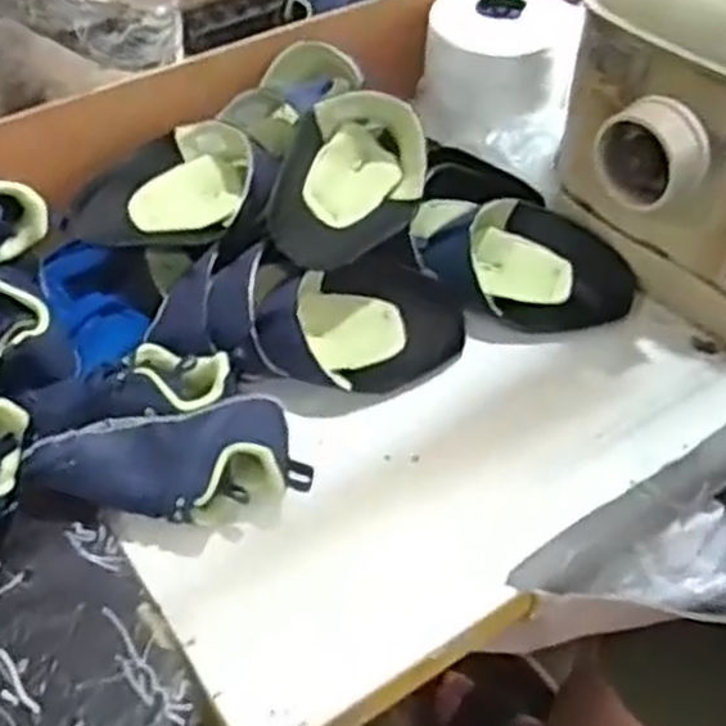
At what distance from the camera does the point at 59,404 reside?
0.723m

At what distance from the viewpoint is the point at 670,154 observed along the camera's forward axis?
2.458 ft

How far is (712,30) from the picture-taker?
766 millimetres

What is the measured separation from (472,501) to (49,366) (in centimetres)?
35.6

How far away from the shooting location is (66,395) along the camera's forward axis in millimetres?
723

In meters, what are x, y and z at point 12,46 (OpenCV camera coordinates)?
(-0.327, -0.295, 0.847)

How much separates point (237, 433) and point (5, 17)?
44.7cm

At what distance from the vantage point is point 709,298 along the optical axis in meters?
0.875

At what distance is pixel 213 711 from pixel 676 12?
0.648 meters

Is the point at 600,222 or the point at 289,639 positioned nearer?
the point at 289,639

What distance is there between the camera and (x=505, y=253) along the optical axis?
921 mm

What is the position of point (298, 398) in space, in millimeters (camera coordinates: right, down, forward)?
(-55, 30, 798)

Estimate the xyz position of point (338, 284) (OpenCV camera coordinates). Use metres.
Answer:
(-0.023, -0.072, 0.856)

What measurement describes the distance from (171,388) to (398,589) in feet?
0.765

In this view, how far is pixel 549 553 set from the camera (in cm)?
71.2

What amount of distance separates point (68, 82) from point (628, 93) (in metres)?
0.518

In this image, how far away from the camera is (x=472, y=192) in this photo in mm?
895

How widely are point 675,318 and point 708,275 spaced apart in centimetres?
6.1

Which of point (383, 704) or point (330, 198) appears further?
point (330, 198)

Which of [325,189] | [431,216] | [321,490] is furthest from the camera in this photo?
[431,216]

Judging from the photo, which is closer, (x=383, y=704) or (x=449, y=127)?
(x=383, y=704)

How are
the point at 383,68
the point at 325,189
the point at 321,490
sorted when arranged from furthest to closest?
1. the point at 383,68
2. the point at 325,189
3. the point at 321,490

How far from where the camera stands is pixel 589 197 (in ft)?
3.025
